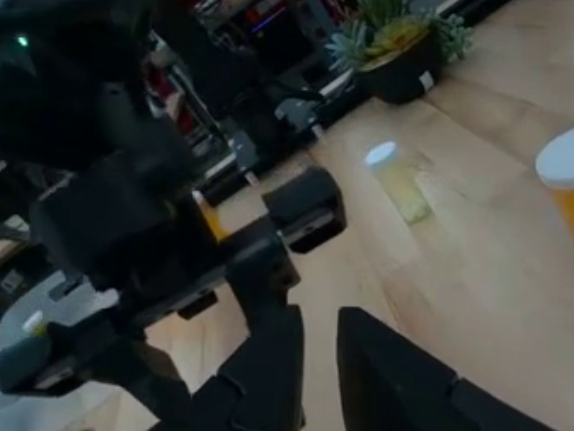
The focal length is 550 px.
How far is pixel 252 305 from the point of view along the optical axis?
24.9 centimetres

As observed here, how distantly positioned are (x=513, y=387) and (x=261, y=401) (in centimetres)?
23.3

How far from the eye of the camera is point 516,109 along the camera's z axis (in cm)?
48.1

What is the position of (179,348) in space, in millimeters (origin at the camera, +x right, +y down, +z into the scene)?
(-98, 121, 497)

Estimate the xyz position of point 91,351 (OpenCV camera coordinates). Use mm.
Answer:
(-88, 61, 243)

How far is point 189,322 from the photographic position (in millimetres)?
523

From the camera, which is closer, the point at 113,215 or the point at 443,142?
the point at 113,215

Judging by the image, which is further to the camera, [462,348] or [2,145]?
[462,348]

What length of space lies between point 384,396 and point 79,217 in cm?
16.6

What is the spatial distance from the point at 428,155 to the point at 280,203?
0.29 metres

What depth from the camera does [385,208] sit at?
47.8cm

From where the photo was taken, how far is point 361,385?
3.34 inches

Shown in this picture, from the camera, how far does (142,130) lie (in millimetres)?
222

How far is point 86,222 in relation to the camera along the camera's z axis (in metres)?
0.21

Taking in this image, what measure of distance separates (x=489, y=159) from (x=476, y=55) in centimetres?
24.0

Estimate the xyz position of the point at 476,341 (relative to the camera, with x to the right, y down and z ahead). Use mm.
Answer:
(103, 69, 300)

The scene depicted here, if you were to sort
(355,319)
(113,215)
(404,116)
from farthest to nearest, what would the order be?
(404,116) > (113,215) > (355,319)

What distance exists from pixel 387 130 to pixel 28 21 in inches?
18.08

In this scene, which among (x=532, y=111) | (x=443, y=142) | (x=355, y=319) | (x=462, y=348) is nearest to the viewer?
(x=355, y=319)

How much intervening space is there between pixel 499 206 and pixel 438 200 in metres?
0.06

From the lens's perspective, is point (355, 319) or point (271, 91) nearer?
point (355, 319)

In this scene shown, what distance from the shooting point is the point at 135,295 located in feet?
0.84

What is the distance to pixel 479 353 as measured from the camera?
0.29 m
